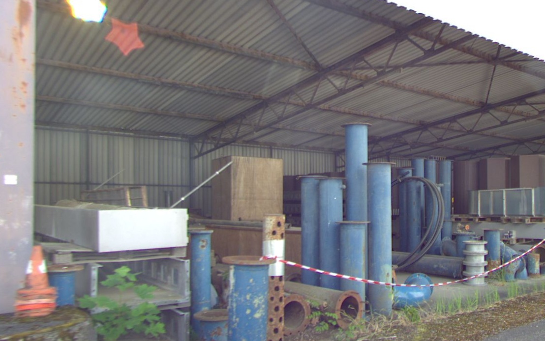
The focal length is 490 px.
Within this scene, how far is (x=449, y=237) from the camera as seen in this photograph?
11250 millimetres

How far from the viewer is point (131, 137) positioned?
61.8 ft

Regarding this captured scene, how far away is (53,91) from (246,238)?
8.55m

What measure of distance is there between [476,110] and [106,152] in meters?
13.5

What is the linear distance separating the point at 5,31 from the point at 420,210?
921 centimetres

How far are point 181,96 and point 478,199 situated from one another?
9083 mm

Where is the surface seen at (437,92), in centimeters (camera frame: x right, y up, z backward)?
(538, 245, -1556)

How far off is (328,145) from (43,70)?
1369 centimetres

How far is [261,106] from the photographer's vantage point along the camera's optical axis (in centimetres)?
1559

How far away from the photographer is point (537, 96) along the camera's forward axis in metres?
17.0

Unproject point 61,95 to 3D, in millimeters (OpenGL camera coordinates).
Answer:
(-5949, 2029, -14816)

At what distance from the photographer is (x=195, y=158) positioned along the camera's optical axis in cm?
2015

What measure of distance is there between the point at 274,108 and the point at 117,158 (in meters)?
6.05

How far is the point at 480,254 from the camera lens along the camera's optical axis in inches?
327

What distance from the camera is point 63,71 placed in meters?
12.9

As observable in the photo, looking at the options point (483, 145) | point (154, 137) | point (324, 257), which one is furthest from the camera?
point (483, 145)

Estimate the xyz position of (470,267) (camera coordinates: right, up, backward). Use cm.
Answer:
(356, -168, -838)

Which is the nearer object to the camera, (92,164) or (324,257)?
(324,257)

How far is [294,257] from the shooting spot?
25.2 ft

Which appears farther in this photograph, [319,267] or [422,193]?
[422,193]

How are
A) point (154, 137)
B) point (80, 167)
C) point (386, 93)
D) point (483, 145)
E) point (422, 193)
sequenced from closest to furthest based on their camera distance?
point (422, 193) → point (386, 93) → point (80, 167) → point (154, 137) → point (483, 145)

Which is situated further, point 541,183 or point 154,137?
point 154,137

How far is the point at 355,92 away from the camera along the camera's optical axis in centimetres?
1557
